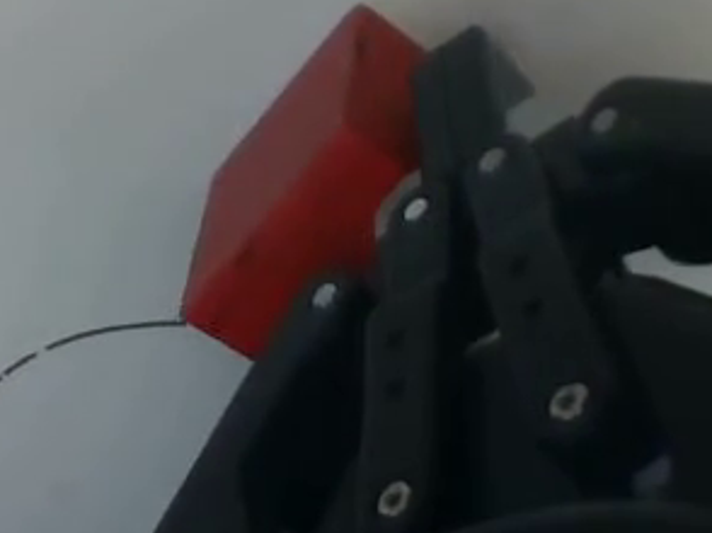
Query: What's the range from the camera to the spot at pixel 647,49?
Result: 0.279 m
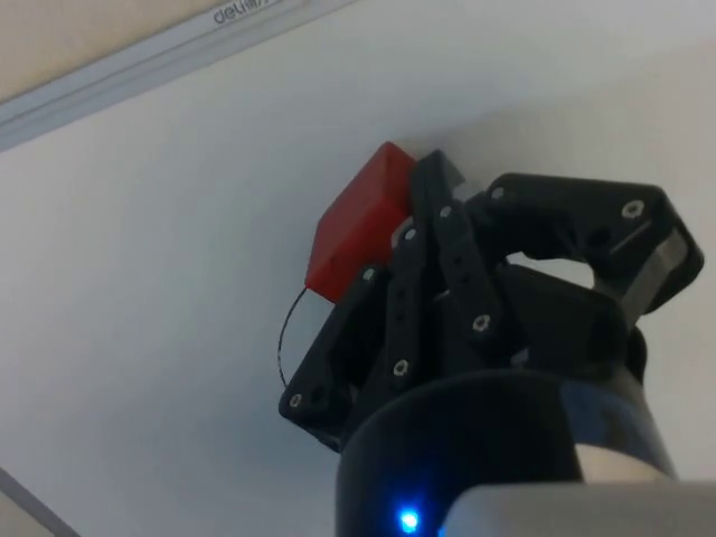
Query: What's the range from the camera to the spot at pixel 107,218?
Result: 0.307 m
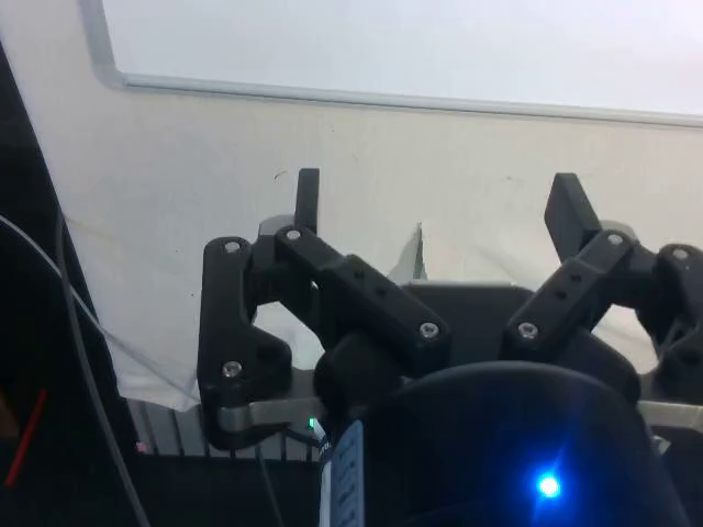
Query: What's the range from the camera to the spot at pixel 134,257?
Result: 0.743 m
